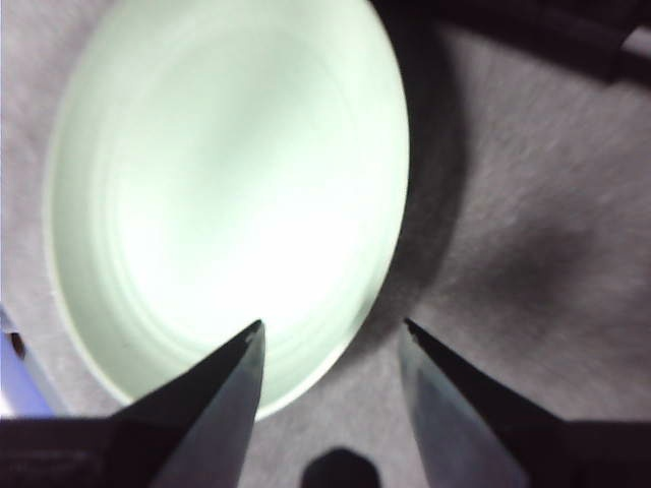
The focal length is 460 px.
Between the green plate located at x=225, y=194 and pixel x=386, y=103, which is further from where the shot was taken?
the green plate located at x=225, y=194
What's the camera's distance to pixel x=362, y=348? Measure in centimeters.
17.5 cm
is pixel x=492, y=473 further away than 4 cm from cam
yep
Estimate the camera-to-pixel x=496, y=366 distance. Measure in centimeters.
15.0 cm
